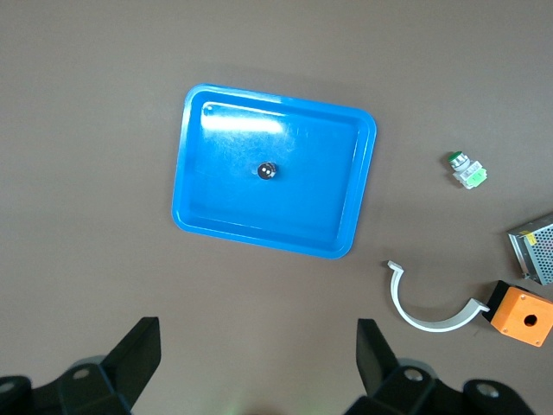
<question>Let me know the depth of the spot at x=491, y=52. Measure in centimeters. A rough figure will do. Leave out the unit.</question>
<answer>55</answer>
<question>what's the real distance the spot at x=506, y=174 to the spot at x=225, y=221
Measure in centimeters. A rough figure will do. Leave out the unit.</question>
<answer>51</answer>
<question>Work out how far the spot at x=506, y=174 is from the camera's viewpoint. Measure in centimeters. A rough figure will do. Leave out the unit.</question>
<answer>58</answer>
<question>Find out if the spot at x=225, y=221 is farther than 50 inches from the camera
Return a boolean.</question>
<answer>False</answer>
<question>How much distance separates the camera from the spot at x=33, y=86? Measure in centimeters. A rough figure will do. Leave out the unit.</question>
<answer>62</answer>
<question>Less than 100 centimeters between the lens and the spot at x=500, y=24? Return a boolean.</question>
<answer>True</answer>
